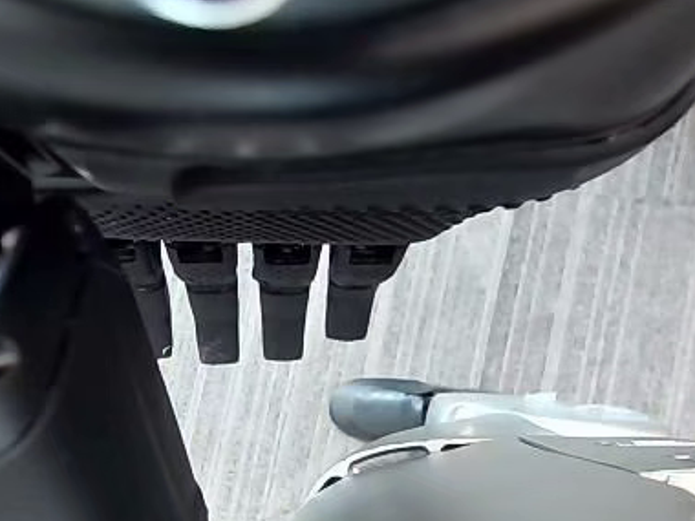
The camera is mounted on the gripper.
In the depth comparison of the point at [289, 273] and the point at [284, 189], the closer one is the point at [284, 189].
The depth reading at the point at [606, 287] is 62.7 centimeters.
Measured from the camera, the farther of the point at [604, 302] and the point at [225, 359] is the point at [604, 302].
